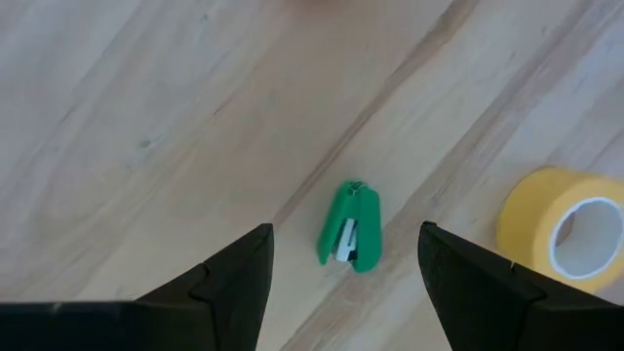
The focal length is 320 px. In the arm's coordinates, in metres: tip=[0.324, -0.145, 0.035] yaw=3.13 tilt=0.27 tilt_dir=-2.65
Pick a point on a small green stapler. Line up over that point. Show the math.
Small green stapler: pixel (350, 227)
Spot straight below the gripper: (315, 201)
Gap right in the image ≈ 0.011 m
Gap up in the image ≈ -0.008 m
Image right, in the arm's axes = (cos(yaw), sin(yaw)) = (cos(3.13), sin(3.13)) = (-1.000, 0.012)
Image up, in the arm's axes = (-sin(yaw), cos(yaw)) = (-0.012, -1.000)
Move = gap right × image right + gap up × image up = 0.011 × (-1.000, 0.012) + (-0.008) × (-0.012, -1.000) = (-0.011, 0.008) m
Target = tip + move = (0.324, -0.145) + (-0.011, 0.008) = (0.313, -0.137) m
Length of the move = √((-0.011)² + 0.008²) = 0.014 m
Lined up already (within 0.02 m)? 0.014 < 0.02, so yes
